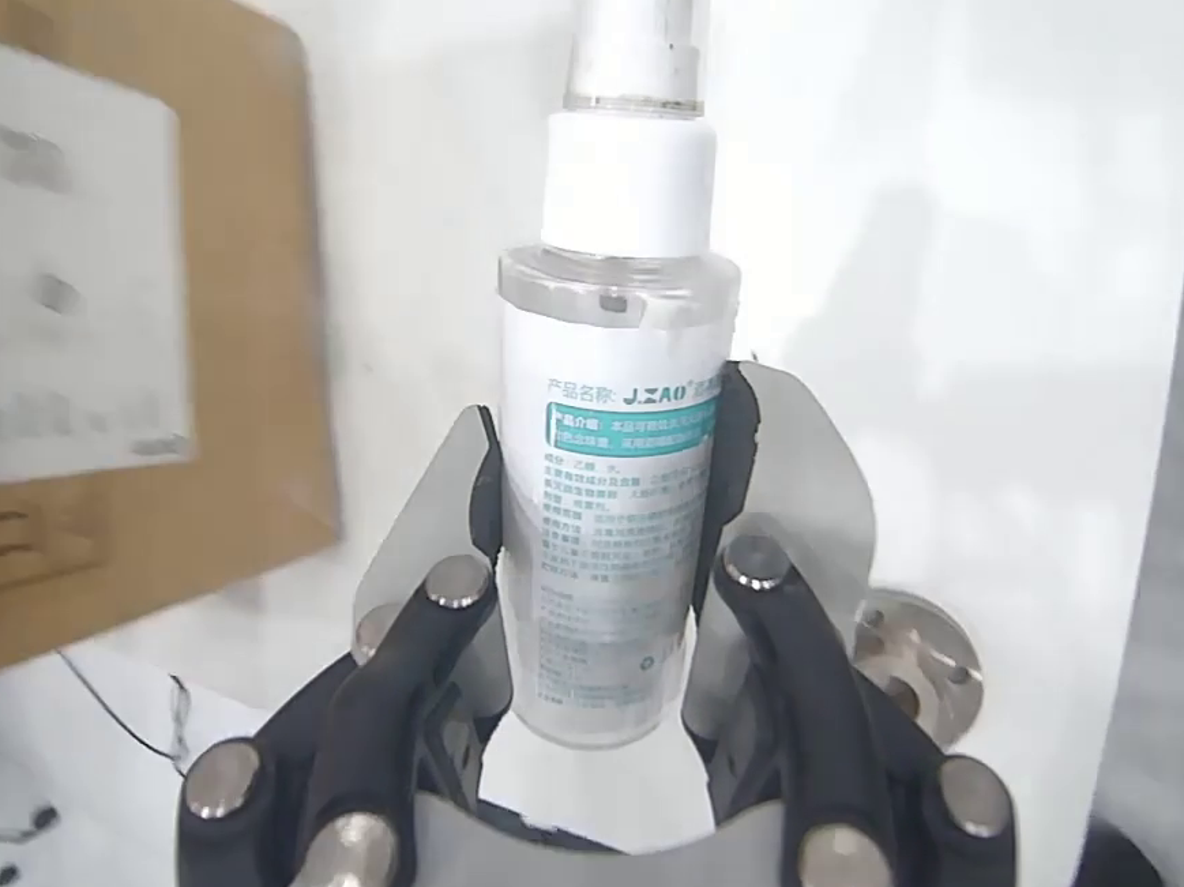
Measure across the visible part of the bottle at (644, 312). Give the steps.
Real span ≈ 3.4 cm
Opposite edges: (503, 312), (735, 312)
Span in the image = 735 − 503 = 232 px
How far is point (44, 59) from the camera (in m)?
0.19
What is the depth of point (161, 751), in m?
1.28
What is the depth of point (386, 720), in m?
0.07
